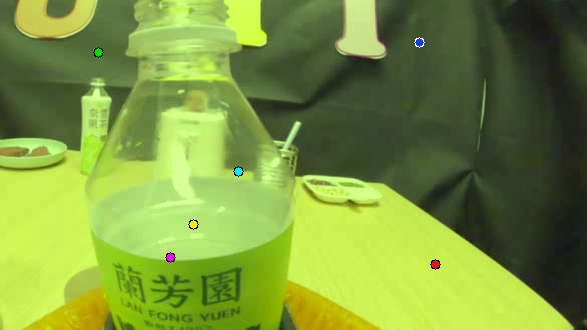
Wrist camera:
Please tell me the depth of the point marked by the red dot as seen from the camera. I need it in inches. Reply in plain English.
The camera is separated from the point marked by the red dot by 16.3 inches.
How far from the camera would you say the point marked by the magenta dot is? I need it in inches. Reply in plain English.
The estimated depth of the point marked by the magenta dot from the camera is 2.9 inches.
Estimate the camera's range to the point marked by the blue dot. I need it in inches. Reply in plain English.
The point marked by the blue dot appears at a camera distance of 33.7 inches.
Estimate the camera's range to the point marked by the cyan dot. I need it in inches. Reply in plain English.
Seen from the camera, the point marked by the cyan dot lies at a depth of 3.3 inches.
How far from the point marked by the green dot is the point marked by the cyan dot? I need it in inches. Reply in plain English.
As the crow flies, the point marked by the cyan dot to the point marked by the green dot is 34.5 inches.
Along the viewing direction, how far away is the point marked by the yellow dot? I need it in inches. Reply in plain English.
Looking through the camera, the point marked by the yellow dot is about 3.0 inches away.
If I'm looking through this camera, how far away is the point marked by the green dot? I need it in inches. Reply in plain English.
From where the picture was taken, the point marked by the green dot is about 28.1 inches away.
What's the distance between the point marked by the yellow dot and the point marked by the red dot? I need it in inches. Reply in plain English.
Between the point marked by the yellow dot and the point marked by the red dot, the distance is 17.2 inches.
